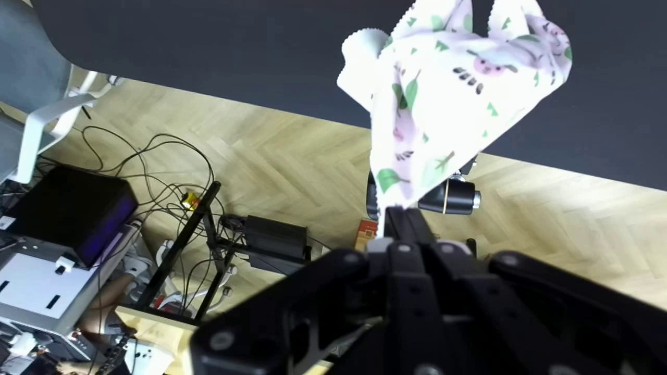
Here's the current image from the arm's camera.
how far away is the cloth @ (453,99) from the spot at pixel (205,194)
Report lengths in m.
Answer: 2.08
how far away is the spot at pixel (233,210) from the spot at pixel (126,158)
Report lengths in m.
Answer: 0.67
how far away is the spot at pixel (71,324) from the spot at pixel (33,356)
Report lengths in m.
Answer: 0.41
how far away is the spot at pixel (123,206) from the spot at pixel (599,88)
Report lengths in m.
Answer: 2.50
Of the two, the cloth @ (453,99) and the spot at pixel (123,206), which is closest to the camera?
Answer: cloth @ (453,99)
